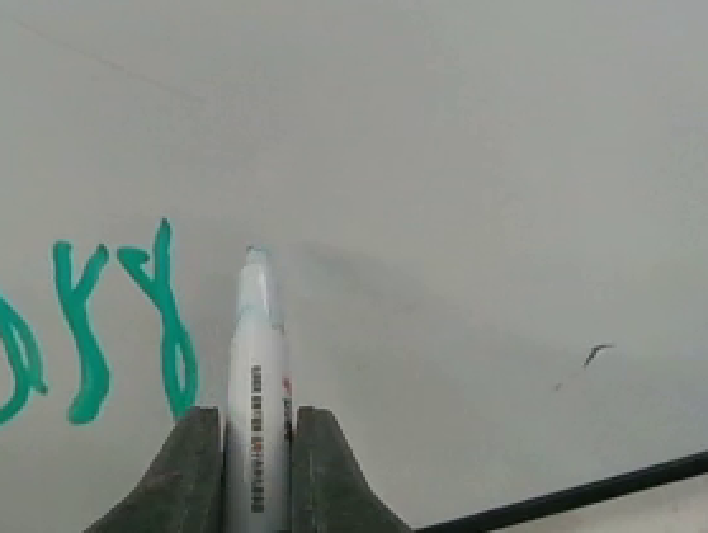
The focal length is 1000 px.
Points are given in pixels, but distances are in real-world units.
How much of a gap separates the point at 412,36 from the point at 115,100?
0.059 m

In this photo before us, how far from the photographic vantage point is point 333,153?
0.201 m

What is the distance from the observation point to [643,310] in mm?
216

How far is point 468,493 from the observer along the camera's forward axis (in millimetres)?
232

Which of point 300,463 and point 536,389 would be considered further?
point 536,389

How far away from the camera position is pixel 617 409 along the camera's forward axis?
22.5 centimetres

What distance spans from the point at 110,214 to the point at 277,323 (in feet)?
0.197

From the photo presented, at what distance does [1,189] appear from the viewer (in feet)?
0.661

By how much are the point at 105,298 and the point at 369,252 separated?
5.7cm

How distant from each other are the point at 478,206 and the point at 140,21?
0.076 meters

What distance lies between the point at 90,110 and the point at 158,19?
2.3cm

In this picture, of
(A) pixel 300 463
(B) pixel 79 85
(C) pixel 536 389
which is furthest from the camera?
(C) pixel 536 389

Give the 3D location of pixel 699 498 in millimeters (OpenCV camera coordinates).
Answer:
(86, 58, 249)

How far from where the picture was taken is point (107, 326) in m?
0.214

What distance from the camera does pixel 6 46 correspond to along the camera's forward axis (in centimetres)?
19.1

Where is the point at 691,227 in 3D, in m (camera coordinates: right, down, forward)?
(0.070, -0.008, 0.209)

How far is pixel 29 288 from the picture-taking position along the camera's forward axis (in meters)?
0.210

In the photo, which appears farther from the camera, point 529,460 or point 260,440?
point 529,460

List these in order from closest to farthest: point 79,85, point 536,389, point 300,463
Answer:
point 300,463
point 79,85
point 536,389

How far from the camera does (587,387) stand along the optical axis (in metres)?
0.222

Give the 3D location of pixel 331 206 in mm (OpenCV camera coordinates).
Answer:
(-5, -12, 205)

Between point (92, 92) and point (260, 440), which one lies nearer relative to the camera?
point (260, 440)

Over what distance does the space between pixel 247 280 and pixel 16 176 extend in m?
0.060
